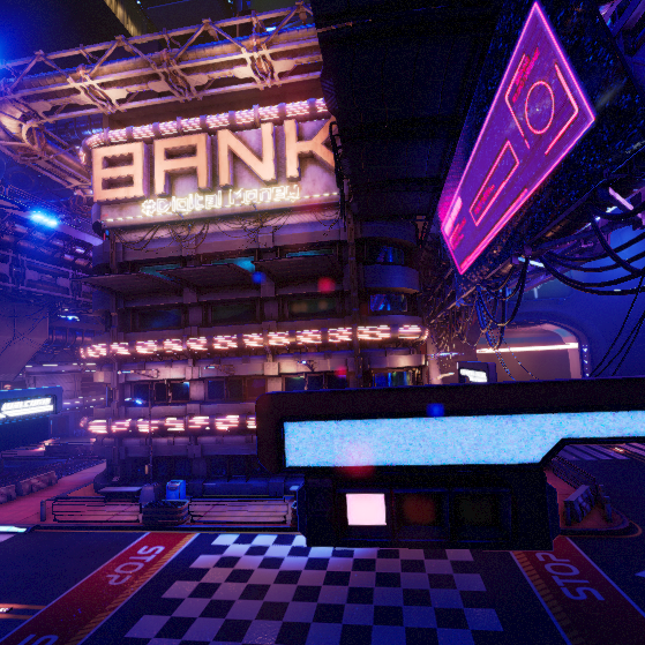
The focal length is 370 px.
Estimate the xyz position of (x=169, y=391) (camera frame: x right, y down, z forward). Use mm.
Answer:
(-9671, 4431, 23564)

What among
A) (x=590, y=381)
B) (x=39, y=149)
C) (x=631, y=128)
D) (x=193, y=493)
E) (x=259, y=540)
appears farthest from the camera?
(x=39, y=149)

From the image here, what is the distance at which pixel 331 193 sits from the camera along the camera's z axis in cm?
2132

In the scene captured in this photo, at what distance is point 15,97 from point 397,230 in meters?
23.4

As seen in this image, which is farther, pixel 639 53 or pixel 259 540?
pixel 259 540

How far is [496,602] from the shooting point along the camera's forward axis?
11030 millimetres

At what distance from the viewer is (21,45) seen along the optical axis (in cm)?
7083

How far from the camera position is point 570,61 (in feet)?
21.7

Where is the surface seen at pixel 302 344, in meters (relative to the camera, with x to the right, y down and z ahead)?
(-1.11, 1.32, 21.46)

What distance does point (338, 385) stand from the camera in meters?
22.0

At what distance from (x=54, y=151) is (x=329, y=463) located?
35.5 meters

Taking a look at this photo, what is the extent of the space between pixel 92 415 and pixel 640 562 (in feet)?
98.3

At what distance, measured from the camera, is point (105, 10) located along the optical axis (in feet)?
248

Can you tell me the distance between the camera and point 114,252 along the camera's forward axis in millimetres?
24311

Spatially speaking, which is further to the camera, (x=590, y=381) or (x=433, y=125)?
(x=433, y=125)

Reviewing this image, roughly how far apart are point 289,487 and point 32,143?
2993cm

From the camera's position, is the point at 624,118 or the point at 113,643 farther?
the point at 113,643

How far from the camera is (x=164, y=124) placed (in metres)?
23.9

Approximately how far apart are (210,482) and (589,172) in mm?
22934

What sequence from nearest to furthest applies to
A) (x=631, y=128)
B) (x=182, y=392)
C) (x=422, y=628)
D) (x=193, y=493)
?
1. (x=631, y=128)
2. (x=422, y=628)
3. (x=193, y=493)
4. (x=182, y=392)

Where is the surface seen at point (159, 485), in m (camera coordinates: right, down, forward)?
(-9.52, 9.60, 21.71)

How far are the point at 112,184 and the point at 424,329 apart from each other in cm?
2137

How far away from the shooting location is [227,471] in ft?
72.5
